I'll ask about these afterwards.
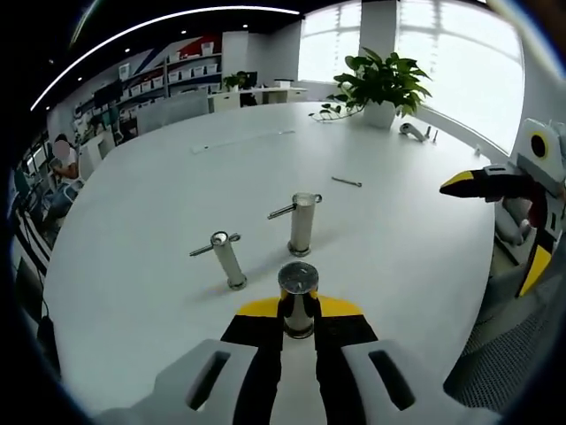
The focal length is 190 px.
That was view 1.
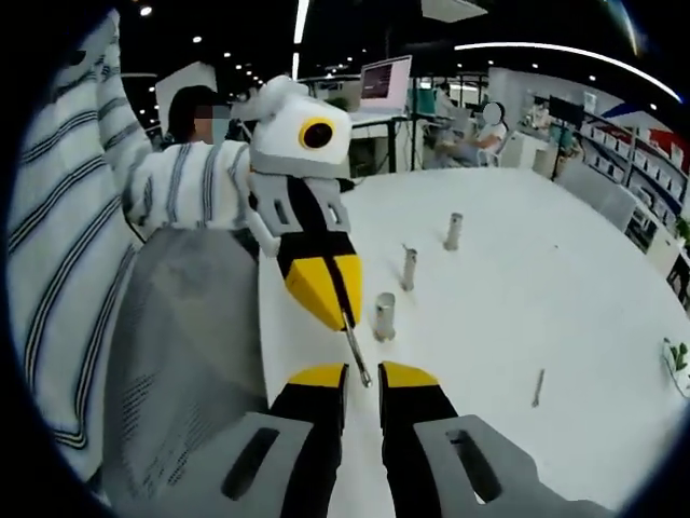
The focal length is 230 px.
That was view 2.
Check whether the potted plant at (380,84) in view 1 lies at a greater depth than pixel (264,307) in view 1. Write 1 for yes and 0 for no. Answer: 1
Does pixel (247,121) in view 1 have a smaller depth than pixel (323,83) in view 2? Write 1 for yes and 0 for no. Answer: 1
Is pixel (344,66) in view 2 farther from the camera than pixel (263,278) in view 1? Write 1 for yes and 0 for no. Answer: 1
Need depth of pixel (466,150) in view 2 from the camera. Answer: 186 cm.
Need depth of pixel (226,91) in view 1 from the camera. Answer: 261 cm.
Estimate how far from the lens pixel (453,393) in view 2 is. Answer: 19 cm.
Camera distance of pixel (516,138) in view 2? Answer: 233 cm.
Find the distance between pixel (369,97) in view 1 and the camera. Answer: 56 cm.
